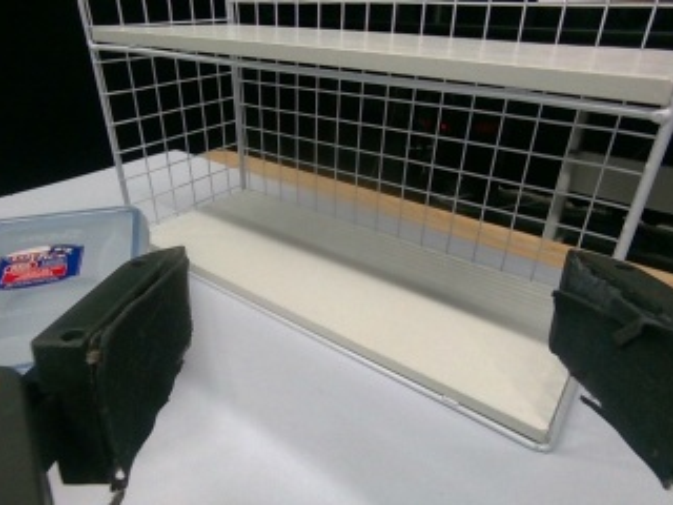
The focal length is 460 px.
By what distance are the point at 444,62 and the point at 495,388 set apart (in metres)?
0.193

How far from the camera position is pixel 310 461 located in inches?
9.85

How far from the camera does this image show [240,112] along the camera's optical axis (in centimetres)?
53.1

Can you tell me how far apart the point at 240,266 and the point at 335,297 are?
9.6cm

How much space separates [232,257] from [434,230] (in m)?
0.214

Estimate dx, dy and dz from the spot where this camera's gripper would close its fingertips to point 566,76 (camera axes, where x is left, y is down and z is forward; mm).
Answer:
(-90, -80, 79)

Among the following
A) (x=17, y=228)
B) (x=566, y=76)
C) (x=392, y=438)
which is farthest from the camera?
(x=17, y=228)

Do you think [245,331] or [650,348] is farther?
[245,331]

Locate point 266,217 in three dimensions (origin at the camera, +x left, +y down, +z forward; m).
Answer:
(0.076, -0.037, 0.491)

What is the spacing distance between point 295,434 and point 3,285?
0.196 meters

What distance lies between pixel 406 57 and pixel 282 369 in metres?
0.208

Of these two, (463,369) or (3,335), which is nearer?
(3,335)

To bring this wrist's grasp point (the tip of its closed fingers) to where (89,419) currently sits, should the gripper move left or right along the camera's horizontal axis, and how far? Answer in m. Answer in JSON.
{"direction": "left", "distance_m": 0.042}

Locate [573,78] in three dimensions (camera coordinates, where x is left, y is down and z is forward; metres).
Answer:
(-0.098, -0.072, 0.191)

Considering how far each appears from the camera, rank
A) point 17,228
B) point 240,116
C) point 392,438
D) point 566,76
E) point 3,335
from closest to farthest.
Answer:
1. point 566,76
2. point 3,335
3. point 392,438
4. point 17,228
5. point 240,116

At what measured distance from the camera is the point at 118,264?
29.3 cm

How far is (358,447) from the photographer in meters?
0.259

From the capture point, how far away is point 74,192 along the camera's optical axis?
56.9 cm

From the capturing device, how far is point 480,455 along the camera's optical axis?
0.258 metres

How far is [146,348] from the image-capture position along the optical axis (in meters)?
0.076

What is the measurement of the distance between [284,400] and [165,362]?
21.7 centimetres

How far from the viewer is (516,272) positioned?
1.376ft

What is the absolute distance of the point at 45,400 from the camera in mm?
62

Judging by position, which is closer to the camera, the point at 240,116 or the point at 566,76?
the point at 566,76

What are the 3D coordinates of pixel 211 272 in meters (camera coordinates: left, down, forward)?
(0.109, 0.017, 0.397)

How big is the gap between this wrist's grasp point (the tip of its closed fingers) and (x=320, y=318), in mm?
235

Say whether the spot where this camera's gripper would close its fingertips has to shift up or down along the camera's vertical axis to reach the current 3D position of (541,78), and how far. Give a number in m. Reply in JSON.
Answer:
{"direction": "up", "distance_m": 0.081}
